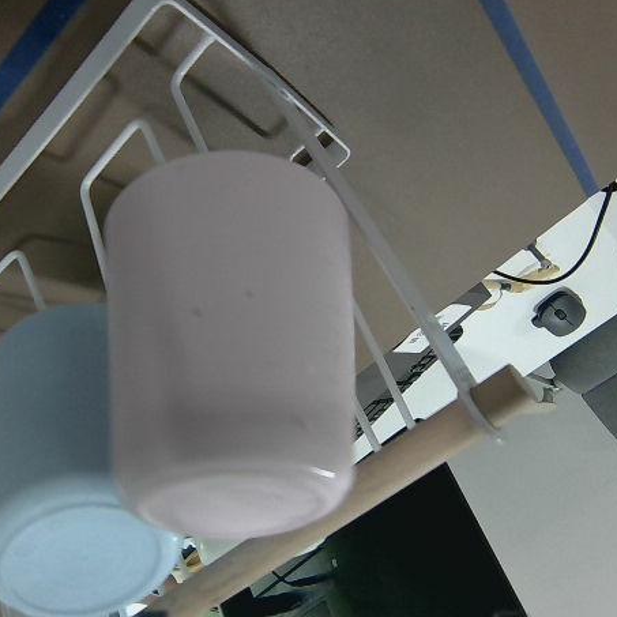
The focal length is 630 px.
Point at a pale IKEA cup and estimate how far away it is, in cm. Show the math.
Location: (229, 275)
Edges: (224, 151), (238, 536)
Apparent size = √((238 − 224)² + (536 − 151)²) = 385 px
True size ≈ 10.1 cm
Distance from the camera = focal length × true size ÷ apparent size = 630 × 10.1 ÷ 385 = 16.5 cm
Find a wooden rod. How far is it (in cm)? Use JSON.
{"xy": [501, 395], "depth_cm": 17.6}
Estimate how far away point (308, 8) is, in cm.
25.8
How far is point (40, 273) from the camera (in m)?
0.31
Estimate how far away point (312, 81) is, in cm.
28.8
